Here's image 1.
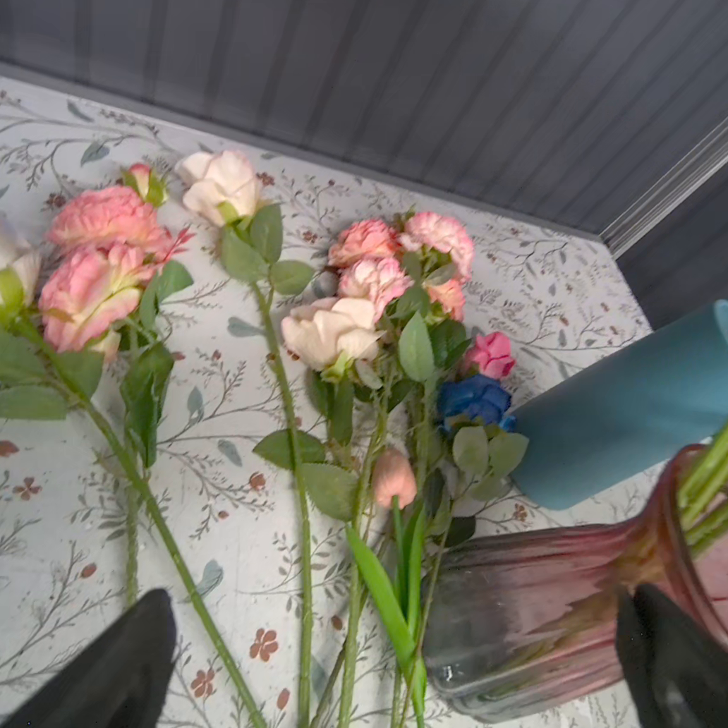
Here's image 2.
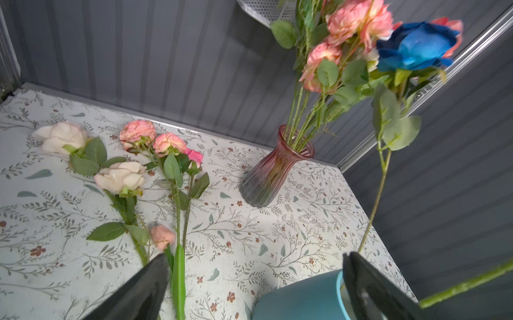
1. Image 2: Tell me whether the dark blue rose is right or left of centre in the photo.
Right.
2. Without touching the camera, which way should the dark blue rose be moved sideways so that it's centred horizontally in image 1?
Left.
